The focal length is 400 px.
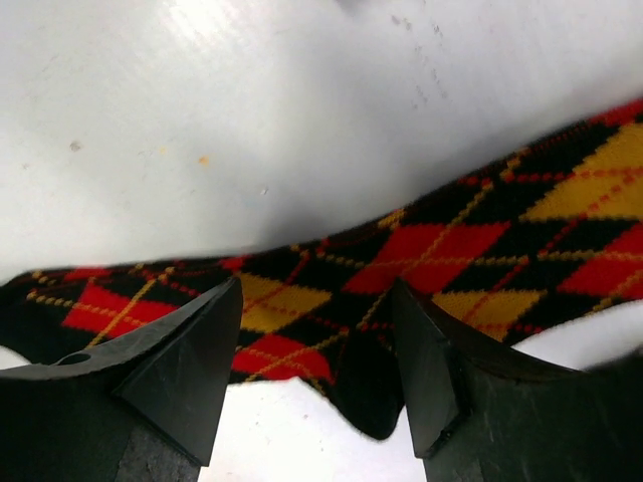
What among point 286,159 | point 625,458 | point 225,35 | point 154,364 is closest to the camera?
point 625,458

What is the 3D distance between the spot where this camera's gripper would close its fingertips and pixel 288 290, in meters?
0.010

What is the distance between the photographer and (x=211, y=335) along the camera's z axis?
11.2cm

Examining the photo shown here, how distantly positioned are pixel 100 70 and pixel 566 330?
198mm

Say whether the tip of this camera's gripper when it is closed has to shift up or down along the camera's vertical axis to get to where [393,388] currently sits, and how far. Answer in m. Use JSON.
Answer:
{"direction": "down", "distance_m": 0.045}

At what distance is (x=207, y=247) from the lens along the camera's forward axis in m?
0.154

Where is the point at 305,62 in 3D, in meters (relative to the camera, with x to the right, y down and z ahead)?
(-0.007, -0.050, 0.111)

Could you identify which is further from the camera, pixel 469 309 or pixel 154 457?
pixel 469 309

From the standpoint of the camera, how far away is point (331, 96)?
0.381ft

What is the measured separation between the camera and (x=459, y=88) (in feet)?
0.367

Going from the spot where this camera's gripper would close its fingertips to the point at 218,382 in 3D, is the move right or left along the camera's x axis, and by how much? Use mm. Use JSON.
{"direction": "left", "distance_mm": 28}

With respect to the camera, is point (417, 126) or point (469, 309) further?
point (469, 309)

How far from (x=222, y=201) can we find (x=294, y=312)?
0.169ft

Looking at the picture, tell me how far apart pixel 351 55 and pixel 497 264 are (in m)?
0.084

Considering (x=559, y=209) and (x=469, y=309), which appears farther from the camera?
(x=469, y=309)

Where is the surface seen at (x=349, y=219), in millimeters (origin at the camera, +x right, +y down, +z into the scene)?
(7, -7, 142)

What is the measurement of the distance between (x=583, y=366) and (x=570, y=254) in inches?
3.26

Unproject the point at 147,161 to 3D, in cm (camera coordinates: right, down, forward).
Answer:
(-6.2, -2.6, 13.3)

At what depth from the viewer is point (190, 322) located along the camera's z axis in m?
0.100

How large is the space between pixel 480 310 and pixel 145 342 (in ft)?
0.378

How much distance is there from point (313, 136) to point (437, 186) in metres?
0.044

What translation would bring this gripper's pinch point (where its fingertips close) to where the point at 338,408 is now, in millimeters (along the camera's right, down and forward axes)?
(9, 54, 21)

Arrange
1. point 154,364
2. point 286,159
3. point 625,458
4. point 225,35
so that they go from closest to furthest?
point 625,458 < point 154,364 < point 225,35 < point 286,159

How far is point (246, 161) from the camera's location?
0.131 metres

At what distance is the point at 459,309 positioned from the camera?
14.9cm

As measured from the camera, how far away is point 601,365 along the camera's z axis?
0.180m

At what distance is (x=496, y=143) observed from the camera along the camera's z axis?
0.121m
